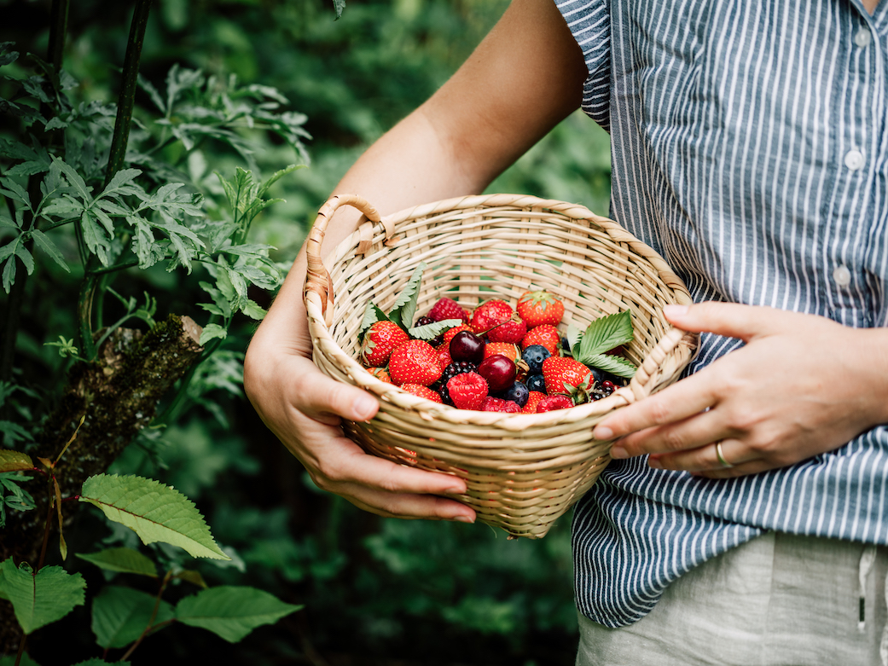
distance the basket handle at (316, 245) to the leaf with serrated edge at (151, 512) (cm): 19.3
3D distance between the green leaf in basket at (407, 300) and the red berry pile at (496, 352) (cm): 8.1
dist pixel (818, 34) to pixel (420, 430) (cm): 30.8
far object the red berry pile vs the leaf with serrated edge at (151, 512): red berry pile
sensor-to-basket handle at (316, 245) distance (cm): 53.9
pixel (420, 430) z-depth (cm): 47.3
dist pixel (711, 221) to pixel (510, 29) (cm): 21.2
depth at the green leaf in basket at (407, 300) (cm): 62.4
